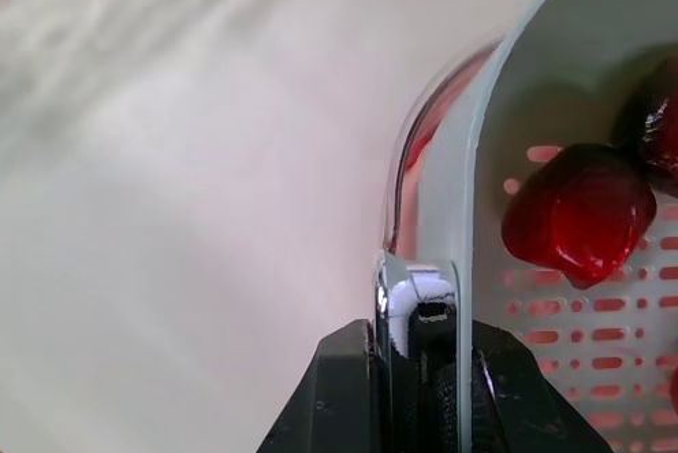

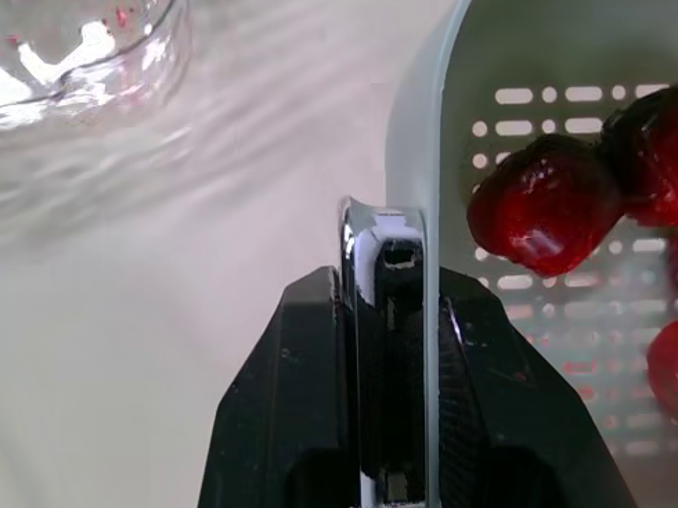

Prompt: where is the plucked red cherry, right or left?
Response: right

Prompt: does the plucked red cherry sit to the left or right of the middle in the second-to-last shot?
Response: right

